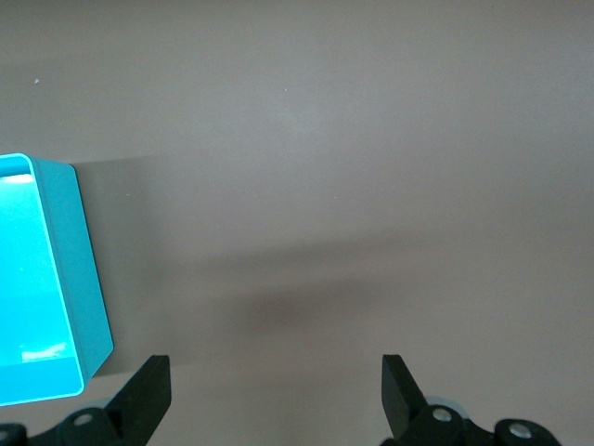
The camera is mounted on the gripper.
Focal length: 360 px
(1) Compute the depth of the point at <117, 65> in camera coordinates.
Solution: 51 centimetres
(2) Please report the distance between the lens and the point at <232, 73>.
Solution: 52 centimetres
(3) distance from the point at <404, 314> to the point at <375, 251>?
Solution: 11 centimetres
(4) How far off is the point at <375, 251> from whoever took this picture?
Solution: 56 centimetres
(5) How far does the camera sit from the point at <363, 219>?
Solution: 55 centimetres
